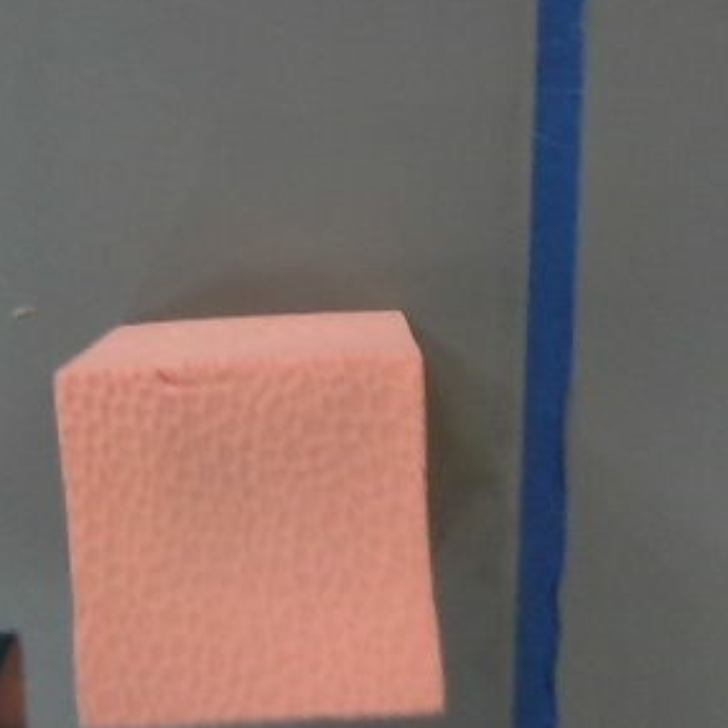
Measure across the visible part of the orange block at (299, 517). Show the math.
Real span ≈ 5.7 cm
Opposite edges: (69, 532), (425, 509)
Span in pixels = √((425 − 69)² + (532 − 509)²) = 357 px
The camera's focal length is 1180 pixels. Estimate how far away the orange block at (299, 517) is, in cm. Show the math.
Depth = focal length × real span / span in pixels = 1180 × 5.7 / 357 = 18.8 cm
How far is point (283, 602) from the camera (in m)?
0.189
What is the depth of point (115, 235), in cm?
24.8
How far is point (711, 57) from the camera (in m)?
0.241
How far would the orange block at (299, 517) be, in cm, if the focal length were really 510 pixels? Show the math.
Depth = focal length × real span / span in pixels = 510 × 5.7 / 357 = 8.1 cm
